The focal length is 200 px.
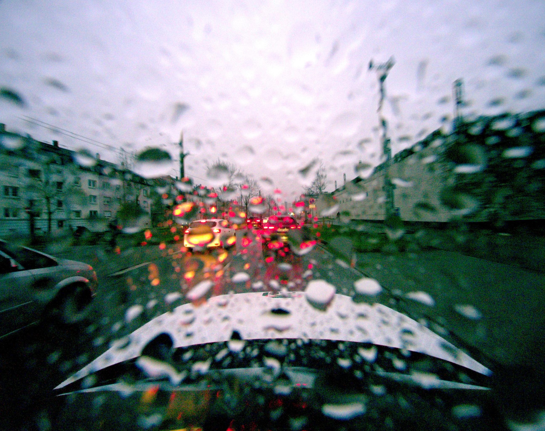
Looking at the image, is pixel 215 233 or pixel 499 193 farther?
pixel 499 193

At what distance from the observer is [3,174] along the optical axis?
28.6 m

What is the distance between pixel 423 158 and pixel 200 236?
16398mm

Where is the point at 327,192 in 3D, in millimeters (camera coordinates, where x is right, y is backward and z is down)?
(4826, -19232, -2062)

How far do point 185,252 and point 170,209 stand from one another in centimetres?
1050

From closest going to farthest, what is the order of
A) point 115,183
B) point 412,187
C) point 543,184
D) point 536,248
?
1. point 536,248
2. point 543,184
3. point 412,187
4. point 115,183

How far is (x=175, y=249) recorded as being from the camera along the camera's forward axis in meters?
8.63

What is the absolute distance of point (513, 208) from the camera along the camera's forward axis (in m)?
11.9

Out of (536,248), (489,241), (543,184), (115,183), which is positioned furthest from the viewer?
(115,183)

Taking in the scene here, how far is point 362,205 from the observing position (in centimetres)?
2881

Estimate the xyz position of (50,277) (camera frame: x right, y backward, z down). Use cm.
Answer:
(-298, -269, 82)

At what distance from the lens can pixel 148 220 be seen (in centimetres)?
5702

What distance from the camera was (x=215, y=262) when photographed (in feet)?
28.4

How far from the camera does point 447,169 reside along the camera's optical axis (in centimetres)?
1303

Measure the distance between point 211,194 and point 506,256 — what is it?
5158cm

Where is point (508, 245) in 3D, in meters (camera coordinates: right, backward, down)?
(7.59, -6.65, 1.01)

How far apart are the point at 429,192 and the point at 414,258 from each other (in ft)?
37.8

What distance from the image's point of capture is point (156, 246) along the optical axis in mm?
12016

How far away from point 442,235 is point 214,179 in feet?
69.8

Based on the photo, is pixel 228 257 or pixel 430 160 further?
pixel 430 160

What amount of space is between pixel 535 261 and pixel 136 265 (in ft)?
35.6

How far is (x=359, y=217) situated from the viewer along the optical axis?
30.2m

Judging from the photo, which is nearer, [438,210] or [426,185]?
[438,210]
